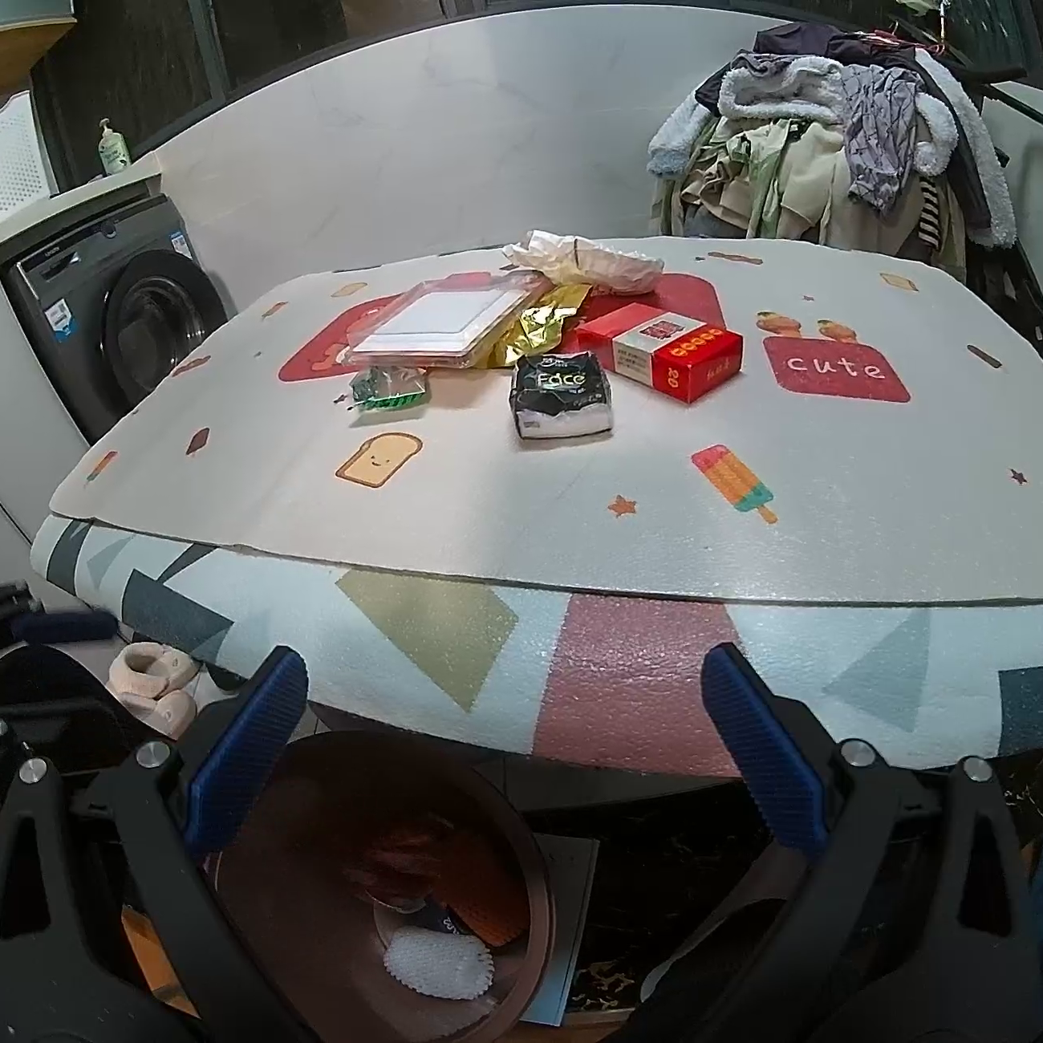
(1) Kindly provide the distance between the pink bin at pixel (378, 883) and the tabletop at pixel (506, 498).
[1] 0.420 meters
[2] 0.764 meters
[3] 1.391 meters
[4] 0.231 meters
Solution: 1
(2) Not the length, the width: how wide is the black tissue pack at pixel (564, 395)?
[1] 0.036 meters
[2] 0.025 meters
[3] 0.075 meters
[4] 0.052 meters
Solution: 4
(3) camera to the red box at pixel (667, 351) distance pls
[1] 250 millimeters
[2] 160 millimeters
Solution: 1
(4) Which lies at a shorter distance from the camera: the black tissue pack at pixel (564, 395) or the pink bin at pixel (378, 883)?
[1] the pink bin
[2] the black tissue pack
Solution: 2
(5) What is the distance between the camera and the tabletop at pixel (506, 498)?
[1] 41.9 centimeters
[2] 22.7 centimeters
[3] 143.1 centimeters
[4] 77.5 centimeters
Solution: 2
